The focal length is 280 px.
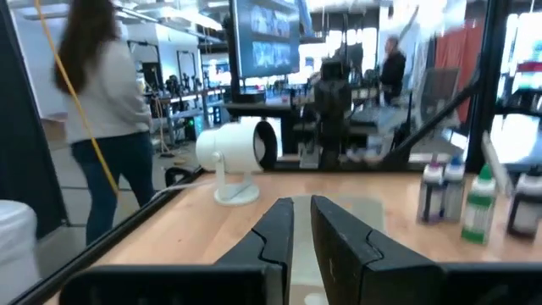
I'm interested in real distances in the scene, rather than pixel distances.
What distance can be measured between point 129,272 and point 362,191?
2.084 ft

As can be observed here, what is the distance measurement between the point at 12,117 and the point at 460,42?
174.51 inches

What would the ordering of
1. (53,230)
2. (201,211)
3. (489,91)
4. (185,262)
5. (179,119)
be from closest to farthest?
(185,262), (201,211), (489,91), (53,230), (179,119)

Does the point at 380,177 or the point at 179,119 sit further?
the point at 179,119

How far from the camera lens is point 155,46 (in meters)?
4.464

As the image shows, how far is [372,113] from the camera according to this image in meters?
1.121

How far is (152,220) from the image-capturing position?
540 mm

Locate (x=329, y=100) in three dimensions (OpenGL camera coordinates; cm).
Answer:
(11.6, 11.3, -56.3)

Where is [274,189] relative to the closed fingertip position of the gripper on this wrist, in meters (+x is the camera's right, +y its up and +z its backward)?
(-0.006, -0.063, -0.552)

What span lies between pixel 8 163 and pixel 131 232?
6.310 feet

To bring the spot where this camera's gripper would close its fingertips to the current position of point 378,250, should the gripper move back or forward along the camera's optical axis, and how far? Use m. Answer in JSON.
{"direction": "back", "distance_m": 0.047}

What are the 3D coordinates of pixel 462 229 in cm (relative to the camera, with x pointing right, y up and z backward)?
(30.4, -11.8, -43.6)

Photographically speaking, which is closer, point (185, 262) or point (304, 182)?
point (185, 262)

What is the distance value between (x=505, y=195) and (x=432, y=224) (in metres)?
0.236

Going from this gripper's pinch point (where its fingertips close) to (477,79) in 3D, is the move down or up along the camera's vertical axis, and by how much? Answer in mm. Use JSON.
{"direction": "up", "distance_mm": 194}

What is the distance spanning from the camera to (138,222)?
524 mm

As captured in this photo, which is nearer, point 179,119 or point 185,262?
point 185,262

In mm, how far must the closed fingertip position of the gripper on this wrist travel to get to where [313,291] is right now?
183

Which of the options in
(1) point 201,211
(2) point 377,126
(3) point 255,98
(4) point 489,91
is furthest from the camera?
(3) point 255,98

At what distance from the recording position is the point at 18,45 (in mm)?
1833

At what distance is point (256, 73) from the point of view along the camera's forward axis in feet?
4.319

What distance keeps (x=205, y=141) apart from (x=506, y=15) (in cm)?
69.1

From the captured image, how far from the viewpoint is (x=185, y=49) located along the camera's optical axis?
183.38 inches

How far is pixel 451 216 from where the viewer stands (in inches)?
18.90

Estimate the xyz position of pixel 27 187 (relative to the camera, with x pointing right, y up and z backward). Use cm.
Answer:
(-169.6, -22.3, -187.3)

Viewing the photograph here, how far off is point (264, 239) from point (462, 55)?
13.829 ft

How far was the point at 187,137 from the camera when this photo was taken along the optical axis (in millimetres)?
4421
